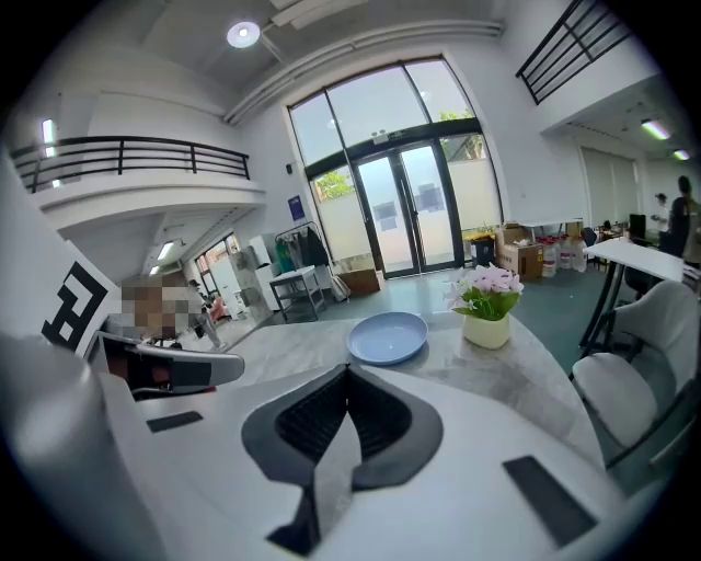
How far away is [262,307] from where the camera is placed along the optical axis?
11.338 ft

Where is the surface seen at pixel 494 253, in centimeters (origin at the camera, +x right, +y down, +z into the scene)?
(238.4, -51.6, 218.9)

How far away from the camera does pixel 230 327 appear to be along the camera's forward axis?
372.2cm

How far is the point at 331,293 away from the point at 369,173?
93.37 inches

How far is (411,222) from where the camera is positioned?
2739 millimetres

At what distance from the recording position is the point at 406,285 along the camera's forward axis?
8.854ft

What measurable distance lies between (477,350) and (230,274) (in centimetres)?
516.2

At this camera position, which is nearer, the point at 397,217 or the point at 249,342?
the point at 249,342

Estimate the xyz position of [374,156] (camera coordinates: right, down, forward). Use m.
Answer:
(0.433, -2.297, 2.496)

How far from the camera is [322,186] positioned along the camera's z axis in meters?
2.973

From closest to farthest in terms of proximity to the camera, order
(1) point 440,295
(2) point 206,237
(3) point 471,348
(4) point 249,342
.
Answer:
(3) point 471,348
(4) point 249,342
(1) point 440,295
(2) point 206,237

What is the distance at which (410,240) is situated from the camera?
9.340 ft

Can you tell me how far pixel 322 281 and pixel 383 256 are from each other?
1.255 metres

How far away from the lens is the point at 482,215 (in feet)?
7.591

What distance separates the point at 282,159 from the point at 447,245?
11.602 feet

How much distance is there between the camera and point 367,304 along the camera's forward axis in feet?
8.126

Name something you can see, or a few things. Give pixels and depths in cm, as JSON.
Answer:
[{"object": "plate", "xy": [387, 336], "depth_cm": 50.5}]

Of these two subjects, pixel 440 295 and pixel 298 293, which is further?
pixel 298 293
